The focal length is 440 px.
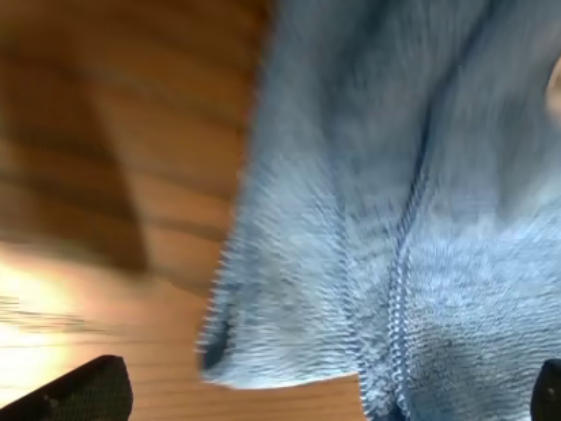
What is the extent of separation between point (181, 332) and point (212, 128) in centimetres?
5.9

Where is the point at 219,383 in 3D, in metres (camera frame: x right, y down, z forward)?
(-0.019, 0.054, 0.137)

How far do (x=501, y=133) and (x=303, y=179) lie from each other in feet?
0.176

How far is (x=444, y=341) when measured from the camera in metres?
0.132

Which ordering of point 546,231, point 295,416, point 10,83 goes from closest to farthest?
point 10,83 < point 546,231 < point 295,416

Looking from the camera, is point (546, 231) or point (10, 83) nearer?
point (10, 83)

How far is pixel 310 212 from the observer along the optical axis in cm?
10.8

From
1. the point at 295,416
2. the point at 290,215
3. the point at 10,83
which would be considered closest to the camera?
the point at 10,83

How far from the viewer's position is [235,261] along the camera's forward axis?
118 millimetres

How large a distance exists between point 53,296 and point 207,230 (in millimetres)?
39

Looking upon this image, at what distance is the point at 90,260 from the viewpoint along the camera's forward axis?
108 millimetres

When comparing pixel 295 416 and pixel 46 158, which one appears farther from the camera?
pixel 295 416

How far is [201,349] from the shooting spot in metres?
0.131

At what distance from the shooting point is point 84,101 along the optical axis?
93mm

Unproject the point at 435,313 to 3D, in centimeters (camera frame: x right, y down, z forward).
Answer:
(4.7, 3.1, 12.8)

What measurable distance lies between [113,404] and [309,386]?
0.262 feet

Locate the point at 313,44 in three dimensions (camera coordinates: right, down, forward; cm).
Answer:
(0.7, -3.7, 9.9)

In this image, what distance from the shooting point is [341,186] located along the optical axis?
10.5cm

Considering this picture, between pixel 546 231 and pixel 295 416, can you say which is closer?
pixel 546 231

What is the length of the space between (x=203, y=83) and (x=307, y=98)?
2.3 centimetres

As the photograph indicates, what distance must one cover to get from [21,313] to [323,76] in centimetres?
8.9

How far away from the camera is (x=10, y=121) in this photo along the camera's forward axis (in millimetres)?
90

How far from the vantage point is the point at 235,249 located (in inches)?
4.61
